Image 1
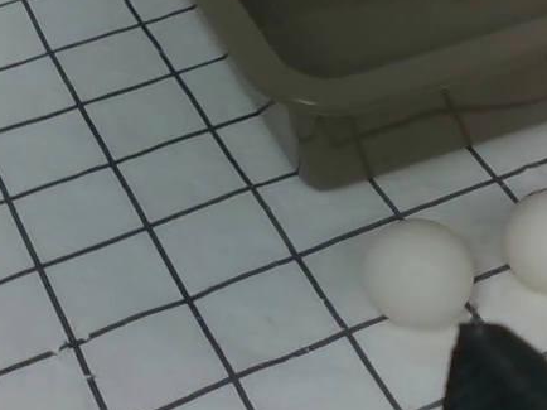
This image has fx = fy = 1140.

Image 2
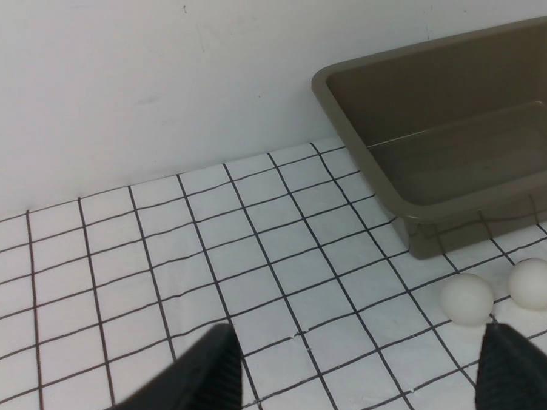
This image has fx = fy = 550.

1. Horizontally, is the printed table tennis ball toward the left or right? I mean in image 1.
right
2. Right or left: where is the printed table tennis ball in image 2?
right
